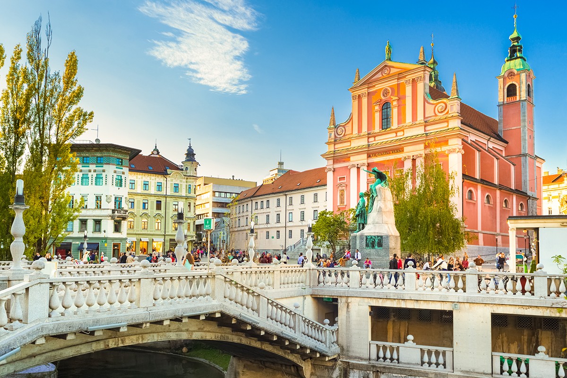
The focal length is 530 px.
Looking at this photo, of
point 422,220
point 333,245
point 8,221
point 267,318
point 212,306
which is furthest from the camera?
point 333,245

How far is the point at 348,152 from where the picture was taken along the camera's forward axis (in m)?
52.8

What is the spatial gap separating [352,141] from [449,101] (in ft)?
35.3

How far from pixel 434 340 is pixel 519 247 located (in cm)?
3362

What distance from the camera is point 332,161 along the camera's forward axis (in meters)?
55.0

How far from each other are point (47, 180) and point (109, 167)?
40.1m

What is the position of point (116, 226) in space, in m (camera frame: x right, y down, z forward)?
(-19.98, 4.44, 63.22)

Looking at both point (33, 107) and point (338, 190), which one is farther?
point (338, 190)

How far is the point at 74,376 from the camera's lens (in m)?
25.8

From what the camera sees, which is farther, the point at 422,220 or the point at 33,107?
the point at 422,220

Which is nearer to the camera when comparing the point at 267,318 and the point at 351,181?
the point at 267,318

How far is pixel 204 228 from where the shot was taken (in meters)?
17.5

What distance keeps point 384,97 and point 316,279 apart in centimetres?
3322

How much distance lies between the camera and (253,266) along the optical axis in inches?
792

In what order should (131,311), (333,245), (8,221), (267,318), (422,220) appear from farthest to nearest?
(333,245), (422,220), (8,221), (267,318), (131,311)

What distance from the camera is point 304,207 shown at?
2884 inches

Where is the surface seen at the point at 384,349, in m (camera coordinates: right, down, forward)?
(3.84, 6.10, 20.09)

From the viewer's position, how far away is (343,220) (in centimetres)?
5053

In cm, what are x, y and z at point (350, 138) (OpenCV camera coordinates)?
(671, -510, 5303)

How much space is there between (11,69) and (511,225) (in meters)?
23.5

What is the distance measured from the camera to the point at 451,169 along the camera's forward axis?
4434 centimetres

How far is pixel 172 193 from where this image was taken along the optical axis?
76.9 m

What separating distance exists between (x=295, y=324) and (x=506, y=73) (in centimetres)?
4910
